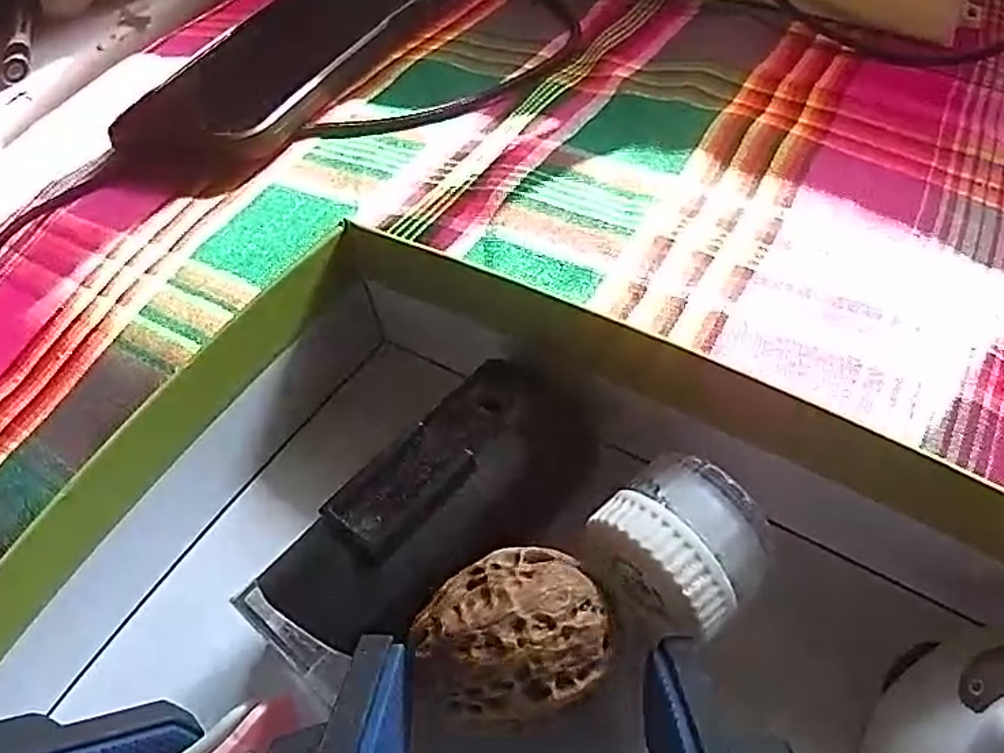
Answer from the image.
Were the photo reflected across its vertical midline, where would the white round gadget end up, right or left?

left

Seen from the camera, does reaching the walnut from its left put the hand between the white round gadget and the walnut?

no

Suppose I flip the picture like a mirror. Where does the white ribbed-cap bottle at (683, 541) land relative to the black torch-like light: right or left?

left

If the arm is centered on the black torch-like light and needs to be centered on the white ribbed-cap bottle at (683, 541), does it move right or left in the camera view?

right

